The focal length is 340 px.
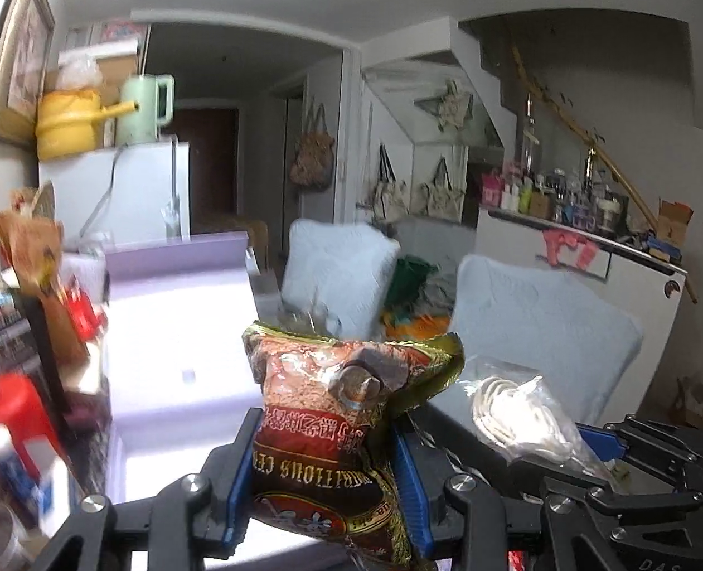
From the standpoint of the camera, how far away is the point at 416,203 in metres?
2.504

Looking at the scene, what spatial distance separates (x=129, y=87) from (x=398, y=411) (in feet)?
3.883

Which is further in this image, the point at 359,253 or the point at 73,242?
the point at 359,253

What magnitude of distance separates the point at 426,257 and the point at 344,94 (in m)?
1.274

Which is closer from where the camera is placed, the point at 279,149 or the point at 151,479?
the point at 151,479

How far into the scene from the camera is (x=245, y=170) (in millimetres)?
3649

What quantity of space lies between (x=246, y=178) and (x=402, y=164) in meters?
2.073

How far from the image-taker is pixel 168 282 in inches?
18.05

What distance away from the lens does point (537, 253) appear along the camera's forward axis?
1.525 m

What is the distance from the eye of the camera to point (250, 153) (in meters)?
3.519

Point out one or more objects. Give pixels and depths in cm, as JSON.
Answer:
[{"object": "open lilac box", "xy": [180, 353], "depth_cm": 40.2}]

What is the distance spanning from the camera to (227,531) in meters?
0.057

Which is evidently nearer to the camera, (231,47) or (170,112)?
(170,112)

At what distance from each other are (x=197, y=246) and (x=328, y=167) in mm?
1906

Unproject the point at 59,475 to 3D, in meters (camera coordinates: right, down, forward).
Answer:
(-0.268, 0.166, 0.191)

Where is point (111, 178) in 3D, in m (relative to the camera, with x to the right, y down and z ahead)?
(-0.708, -0.351, 0.816)

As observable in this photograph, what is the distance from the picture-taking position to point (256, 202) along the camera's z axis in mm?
3582

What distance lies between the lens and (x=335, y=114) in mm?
2060
